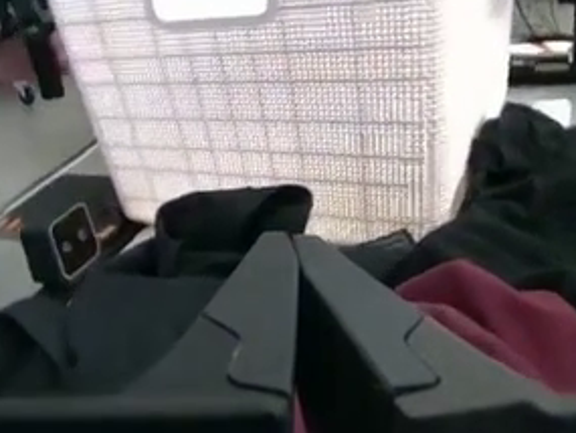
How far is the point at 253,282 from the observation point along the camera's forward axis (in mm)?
85

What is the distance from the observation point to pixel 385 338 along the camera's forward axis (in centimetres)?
7.1

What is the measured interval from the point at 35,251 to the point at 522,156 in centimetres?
33.8

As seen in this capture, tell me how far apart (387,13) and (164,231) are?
0.552 ft

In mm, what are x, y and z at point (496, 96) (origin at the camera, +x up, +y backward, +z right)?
(106, -584, 180)

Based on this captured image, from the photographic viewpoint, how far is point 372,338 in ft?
0.234

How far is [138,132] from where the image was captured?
478mm

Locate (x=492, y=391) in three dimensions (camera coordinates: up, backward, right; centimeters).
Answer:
(-1.5, -6.2, 1.8)

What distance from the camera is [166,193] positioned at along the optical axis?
0.501 meters

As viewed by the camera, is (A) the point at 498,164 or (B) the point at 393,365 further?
(A) the point at 498,164

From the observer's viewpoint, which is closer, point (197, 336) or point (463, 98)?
point (197, 336)

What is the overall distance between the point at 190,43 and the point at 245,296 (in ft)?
1.186

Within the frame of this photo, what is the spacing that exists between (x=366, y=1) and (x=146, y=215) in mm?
259

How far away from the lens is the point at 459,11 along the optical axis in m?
0.386

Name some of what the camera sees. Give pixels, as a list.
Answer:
- clothes [554,272]

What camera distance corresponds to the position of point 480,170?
1.512ft

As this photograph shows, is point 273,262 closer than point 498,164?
Yes

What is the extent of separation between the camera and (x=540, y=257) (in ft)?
0.858
